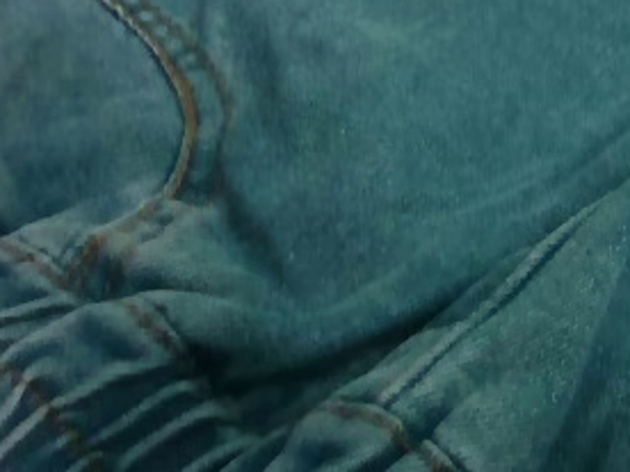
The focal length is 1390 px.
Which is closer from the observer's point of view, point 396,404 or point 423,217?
point 396,404

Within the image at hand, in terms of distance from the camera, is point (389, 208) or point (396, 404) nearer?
point (396, 404)

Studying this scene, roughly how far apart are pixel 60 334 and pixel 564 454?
9.0 centimetres

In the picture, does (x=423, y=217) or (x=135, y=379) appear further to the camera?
(x=423, y=217)

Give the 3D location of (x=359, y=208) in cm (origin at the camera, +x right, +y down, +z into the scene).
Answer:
(0.9, -0.5, 27.7)

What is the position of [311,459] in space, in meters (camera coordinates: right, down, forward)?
(-0.001, 0.036, 0.223)

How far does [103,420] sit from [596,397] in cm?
9.1

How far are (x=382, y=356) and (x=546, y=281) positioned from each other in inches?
1.46

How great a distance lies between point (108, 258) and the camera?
0.255 meters

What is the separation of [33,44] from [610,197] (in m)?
0.122

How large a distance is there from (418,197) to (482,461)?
7.1cm

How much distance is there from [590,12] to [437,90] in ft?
0.174

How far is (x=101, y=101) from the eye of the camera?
289 millimetres

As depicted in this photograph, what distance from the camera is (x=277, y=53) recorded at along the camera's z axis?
309 mm

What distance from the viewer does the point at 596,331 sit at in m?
0.259

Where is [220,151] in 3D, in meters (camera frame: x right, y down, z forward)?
(-0.019, -0.017, 0.285)

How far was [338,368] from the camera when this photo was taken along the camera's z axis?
0.248m

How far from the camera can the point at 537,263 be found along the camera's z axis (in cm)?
26.9

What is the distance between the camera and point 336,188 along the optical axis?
280mm

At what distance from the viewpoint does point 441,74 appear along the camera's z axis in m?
0.312

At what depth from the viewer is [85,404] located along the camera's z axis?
0.224 m
